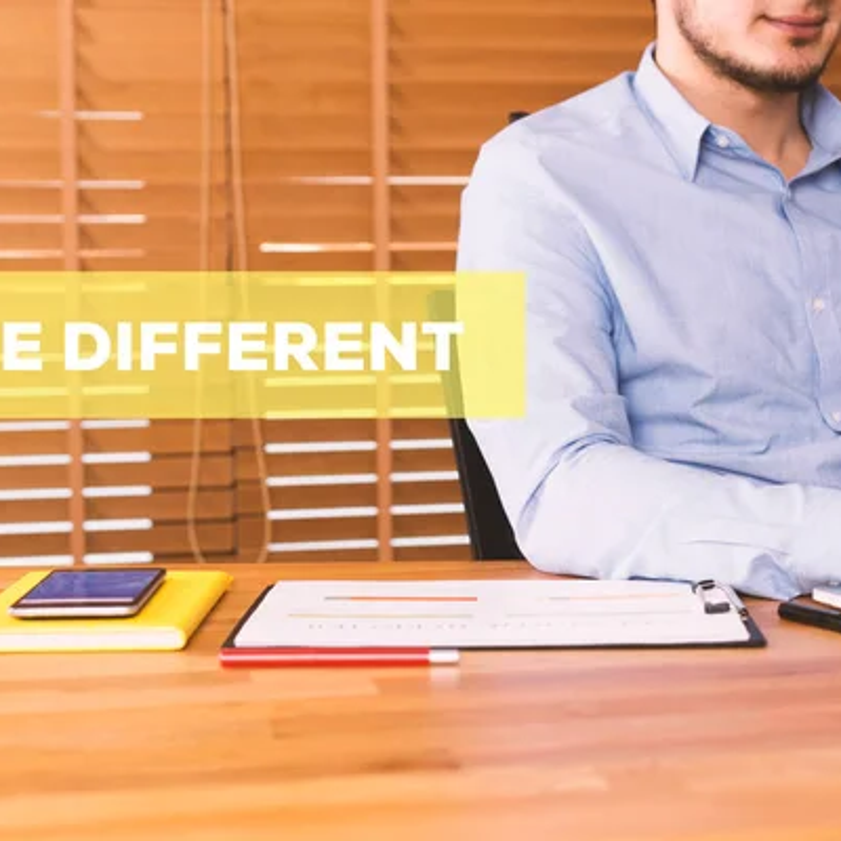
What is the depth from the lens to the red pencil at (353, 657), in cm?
93.9
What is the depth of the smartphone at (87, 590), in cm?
102.9
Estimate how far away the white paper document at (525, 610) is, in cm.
105.2
